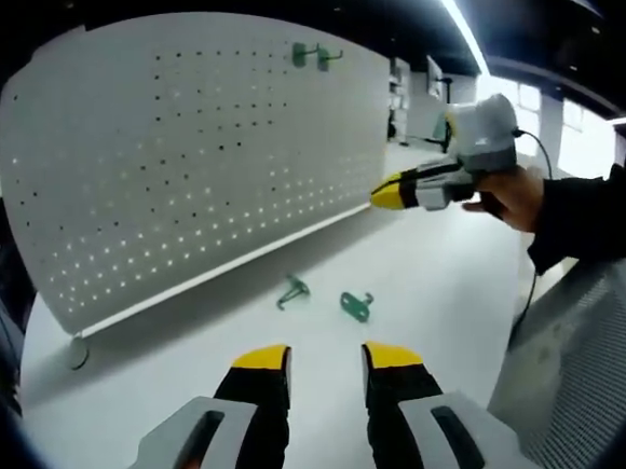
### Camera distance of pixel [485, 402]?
0.128 m

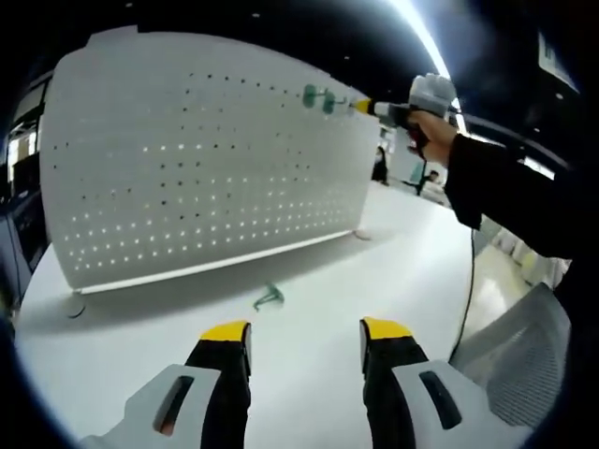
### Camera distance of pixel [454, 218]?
1.159 m

